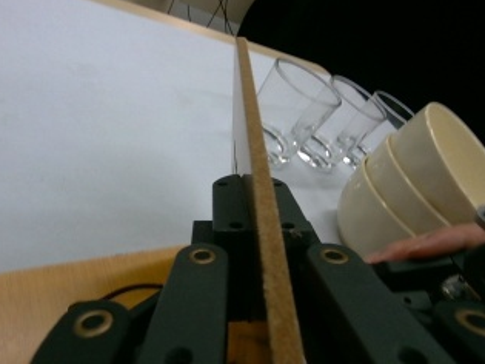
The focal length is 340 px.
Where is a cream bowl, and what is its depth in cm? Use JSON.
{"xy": [421, 216], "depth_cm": 23.7}
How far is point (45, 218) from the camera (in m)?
0.187
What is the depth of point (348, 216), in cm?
29.0
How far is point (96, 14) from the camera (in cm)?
39.3
